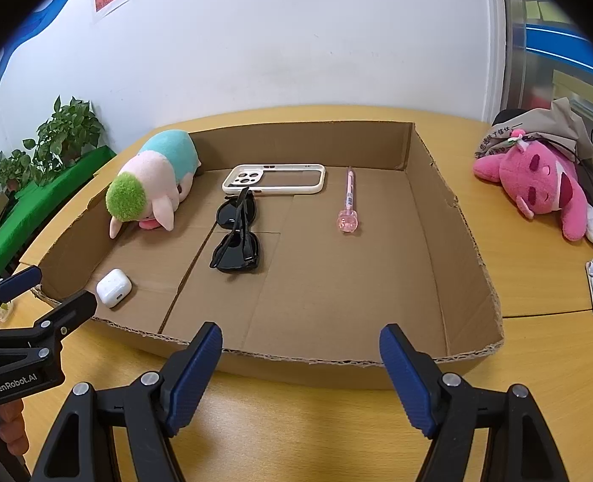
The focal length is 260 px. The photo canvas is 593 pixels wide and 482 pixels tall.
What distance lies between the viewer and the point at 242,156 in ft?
1.354

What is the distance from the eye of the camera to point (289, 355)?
0.608 ft

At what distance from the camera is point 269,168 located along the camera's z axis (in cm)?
40.0

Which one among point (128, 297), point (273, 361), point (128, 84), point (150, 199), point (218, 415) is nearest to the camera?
point (273, 361)

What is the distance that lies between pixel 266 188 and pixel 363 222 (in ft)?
0.466

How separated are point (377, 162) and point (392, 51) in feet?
1.843

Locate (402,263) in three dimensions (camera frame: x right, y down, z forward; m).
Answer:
(0.105, 0.021, 0.241)

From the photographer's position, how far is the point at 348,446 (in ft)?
0.430

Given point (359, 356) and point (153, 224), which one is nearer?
point (359, 356)

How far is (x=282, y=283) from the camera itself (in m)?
0.239

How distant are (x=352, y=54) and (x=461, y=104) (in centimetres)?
40.9

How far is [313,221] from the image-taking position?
30.1 centimetres

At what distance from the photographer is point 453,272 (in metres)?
0.181

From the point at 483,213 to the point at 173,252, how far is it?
1.354 feet

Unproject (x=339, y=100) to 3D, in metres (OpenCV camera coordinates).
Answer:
(0.142, -0.471, 0.773)

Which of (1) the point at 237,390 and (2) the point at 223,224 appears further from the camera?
(2) the point at 223,224

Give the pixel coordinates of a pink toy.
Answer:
(540, 186)

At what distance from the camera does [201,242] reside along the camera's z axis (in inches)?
11.58
